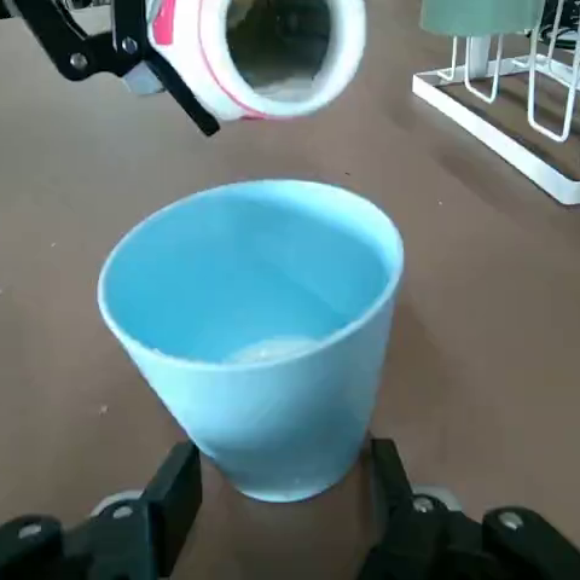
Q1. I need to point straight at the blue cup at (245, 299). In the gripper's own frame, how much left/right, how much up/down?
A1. 15 mm to the left, 51 mm up

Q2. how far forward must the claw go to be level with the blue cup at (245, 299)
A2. About 12 mm

